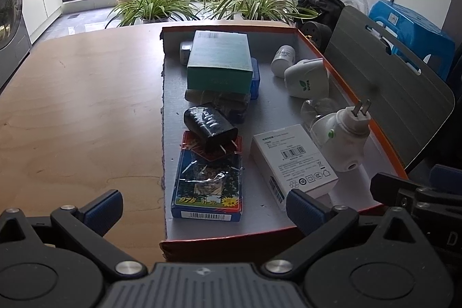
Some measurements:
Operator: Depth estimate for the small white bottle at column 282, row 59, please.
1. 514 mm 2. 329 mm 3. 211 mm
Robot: 2.
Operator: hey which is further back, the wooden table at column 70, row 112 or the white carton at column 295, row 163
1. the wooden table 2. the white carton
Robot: 1.
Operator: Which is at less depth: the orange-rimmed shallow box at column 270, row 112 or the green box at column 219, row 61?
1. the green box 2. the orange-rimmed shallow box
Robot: 1.
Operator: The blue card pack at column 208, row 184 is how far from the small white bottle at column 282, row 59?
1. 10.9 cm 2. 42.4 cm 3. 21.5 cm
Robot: 3.
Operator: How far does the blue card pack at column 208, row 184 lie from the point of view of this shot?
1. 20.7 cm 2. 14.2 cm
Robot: 1.
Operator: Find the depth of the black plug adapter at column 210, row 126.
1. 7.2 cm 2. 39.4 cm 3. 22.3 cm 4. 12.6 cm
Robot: 3.
